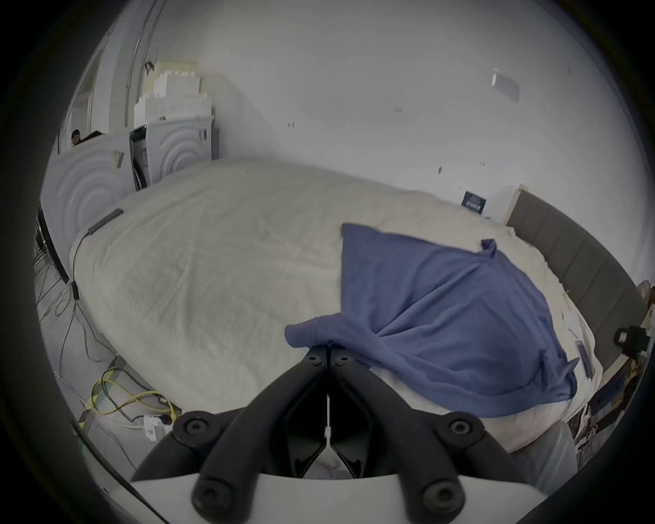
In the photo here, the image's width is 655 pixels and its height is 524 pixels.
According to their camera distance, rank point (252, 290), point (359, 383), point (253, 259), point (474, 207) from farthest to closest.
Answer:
point (474, 207)
point (253, 259)
point (252, 290)
point (359, 383)

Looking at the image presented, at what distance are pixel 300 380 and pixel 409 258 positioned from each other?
386 mm

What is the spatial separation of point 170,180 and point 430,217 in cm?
114.9

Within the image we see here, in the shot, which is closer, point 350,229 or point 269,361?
point 269,361

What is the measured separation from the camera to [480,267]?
0.42 meters

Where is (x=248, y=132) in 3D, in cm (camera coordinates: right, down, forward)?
(-56.3, -92.9, 109.7)

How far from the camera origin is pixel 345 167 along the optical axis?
1118mm

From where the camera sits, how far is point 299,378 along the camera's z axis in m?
0.07

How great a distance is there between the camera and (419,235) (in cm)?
50.8

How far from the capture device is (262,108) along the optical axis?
38.85 inches

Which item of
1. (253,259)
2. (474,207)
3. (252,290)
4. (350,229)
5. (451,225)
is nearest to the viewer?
(252,290)

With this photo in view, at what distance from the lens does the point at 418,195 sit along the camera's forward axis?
915 mm

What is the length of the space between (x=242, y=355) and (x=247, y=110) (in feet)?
4.93

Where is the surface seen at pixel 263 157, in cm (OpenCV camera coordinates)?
(-46.2, -74.9, 119.6)

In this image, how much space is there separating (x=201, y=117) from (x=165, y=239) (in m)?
1.16

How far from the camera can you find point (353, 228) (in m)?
0.47

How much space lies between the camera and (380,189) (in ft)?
2.83

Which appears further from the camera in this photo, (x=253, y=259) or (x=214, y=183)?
(x=214, y=183)

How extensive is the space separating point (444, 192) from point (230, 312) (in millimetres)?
1294

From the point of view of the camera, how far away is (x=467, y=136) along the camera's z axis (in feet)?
2.62

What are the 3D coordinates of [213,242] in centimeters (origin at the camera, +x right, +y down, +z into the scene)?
(-23.5, -4.2, 35.1)

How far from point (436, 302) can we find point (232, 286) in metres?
0.35

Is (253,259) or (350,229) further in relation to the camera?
(350,229)
